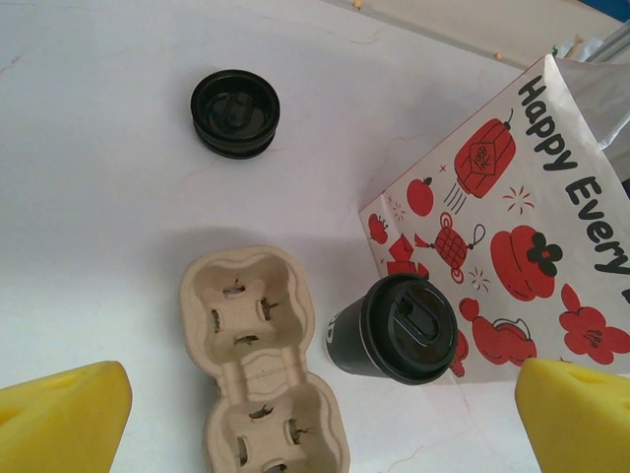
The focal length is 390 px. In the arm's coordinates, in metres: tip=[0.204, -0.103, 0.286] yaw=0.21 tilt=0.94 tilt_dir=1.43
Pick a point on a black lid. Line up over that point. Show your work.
Black lid: pixel (234, 103)
Going straight down, the gripper lands at: (182, 399)
Offset right in the picture: about 0.011 m
Offset up in the picture: about 0.291 m
Picture right, in the arm's axes = (cos(yaw), sin(yaw)) = (cos(0.21), sin(0.21)) = (0.978, 0.208)
Picture up, in the arm's axes = (-sin(yaw), cos(yaw)) = (-0.208, 0.978)
Move = offset right * picture right + offset up * picture up = 0.011 * (0.978, 0.208) + 0.291 * (-0.208, 0.978) = (-0.050, 0.287) m
Goal = tip + move = (0.204, -0.103) + (-0.050, 0.287) = (0.154, 0.184) m
Length of the move = sqrt((-0.050)^2 + 0.287^2) = 0.291 m
Lined up already (within 0.02 m)? 0.291 >= 0.02, so no
